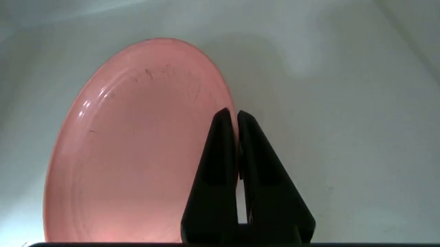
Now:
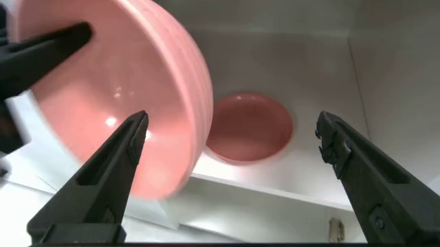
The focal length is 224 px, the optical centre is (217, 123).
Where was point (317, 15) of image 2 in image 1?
out of view
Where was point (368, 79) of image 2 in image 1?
out of view
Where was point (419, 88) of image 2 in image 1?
out of view
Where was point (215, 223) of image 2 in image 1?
out of view
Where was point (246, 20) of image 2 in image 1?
out of view
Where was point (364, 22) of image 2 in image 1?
out of view
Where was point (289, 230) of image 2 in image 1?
out of view
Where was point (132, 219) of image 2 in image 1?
out of view
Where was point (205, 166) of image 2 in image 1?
out of view
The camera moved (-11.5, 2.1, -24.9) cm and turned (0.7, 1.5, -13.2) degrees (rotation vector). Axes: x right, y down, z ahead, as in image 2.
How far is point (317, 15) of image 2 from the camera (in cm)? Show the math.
In image 1: out of view, so can't triangulate
Estimated depth ≈ 57.9 cm
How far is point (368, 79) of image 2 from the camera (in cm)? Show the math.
In image 1: out of view, so can't triangulate
Estimated depth ≈ 41.6 cm
